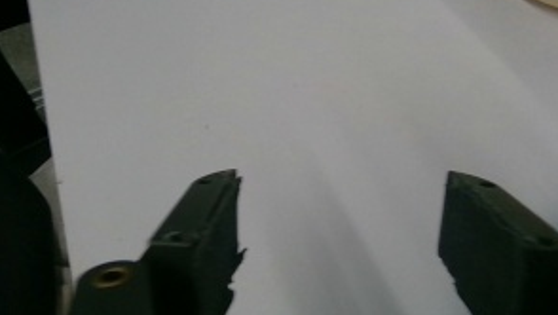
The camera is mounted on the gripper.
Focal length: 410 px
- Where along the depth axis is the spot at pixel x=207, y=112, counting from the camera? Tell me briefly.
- It's about 21.9 cm away.
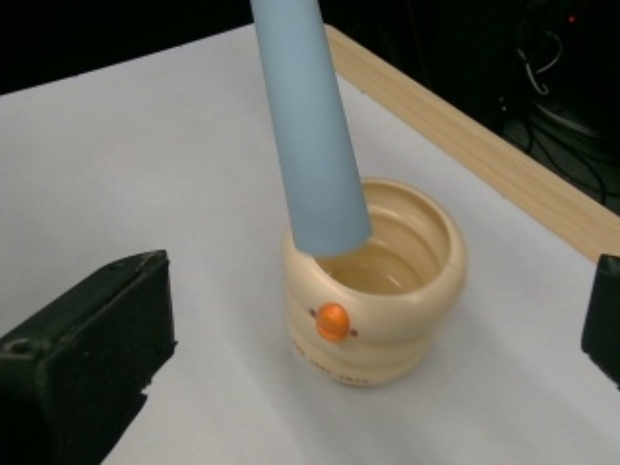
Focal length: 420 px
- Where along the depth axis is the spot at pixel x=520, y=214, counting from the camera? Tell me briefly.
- It's about 36.5 cm away.
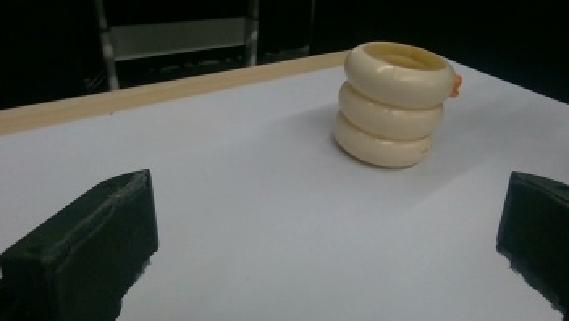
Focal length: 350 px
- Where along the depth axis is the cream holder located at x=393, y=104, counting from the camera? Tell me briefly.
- It's about 30.0 cm away.
